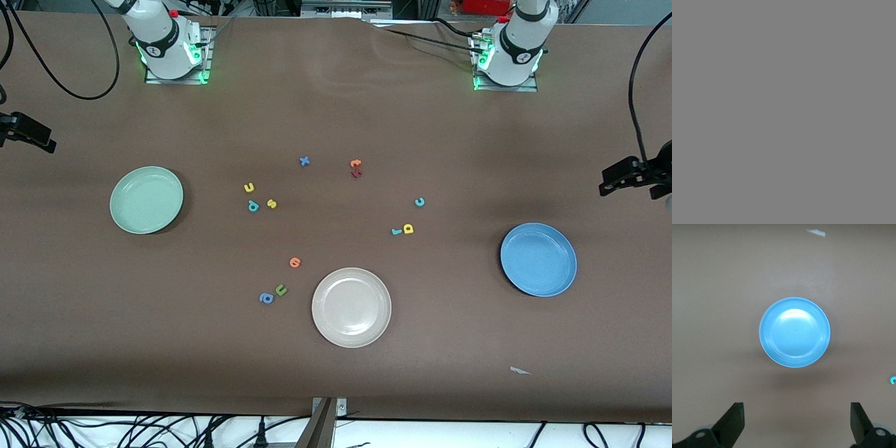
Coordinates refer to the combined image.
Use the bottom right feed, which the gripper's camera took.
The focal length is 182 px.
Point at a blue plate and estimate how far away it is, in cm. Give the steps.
Pixel: (795, 331)
Endpoints: (759, 332), (830, 332)
Size in pixels = 830 - 759 = 71 px
Real size: about 19.9 cm
Depth = focal length * real size / size in pixels = 182 * 19.9 / 71 = 51.0 cm
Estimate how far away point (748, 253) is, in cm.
49.5
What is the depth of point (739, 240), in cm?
48.9
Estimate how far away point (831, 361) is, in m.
0.545
